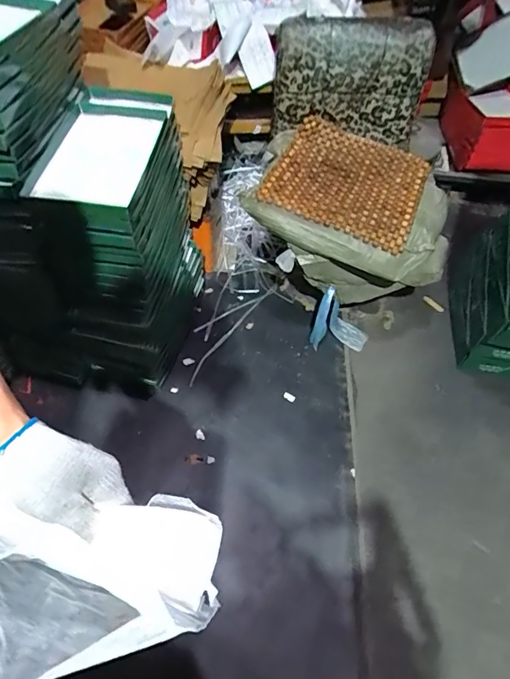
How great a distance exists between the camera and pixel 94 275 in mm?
1004

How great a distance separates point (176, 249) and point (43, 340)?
17.19 inches

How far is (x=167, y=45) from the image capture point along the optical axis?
140.1 centimetres

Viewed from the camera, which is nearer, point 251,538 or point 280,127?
point 251,538

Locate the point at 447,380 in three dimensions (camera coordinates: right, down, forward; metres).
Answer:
(0.589, 0.125, 1.356)

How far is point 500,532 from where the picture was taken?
113.3 cm

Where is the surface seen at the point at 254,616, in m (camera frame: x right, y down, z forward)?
(-0.002, 0.654, 1.048)

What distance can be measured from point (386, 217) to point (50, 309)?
3.008 ft

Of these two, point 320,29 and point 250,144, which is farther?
point 250,144

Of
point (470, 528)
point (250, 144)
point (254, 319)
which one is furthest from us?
point (250, 144)

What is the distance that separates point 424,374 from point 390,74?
0.894 meters

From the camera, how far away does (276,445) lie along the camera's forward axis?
1252mm

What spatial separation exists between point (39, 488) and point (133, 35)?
1.539 meters

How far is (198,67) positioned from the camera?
1.399 metres

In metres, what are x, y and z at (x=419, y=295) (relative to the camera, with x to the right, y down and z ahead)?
(0.586, -0.156, 1.579)

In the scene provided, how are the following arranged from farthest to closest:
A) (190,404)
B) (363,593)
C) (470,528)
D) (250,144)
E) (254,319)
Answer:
(250,144) > (254,319) > (190,404) > (470,528) > (363,593)

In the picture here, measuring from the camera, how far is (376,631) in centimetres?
99.1

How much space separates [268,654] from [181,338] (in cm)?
89.4

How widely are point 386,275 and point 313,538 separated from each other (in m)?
0.713

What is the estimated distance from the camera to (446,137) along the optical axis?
1821mm

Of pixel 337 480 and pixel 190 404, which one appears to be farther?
pixel 190 404

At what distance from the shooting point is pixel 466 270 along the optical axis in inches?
54.05

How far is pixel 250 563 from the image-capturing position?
1102 millimetres
